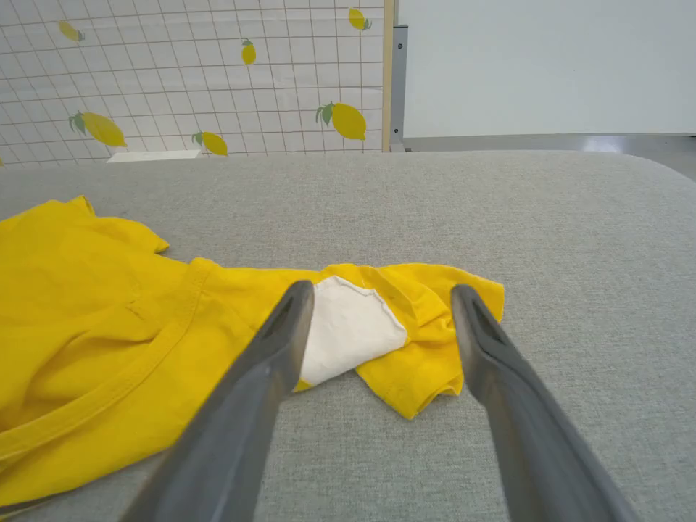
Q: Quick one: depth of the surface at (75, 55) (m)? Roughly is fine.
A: 0.77 m.
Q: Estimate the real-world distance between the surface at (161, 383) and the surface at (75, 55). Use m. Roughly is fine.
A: 0.92 m.
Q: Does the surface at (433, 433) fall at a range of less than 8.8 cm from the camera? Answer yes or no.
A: No.
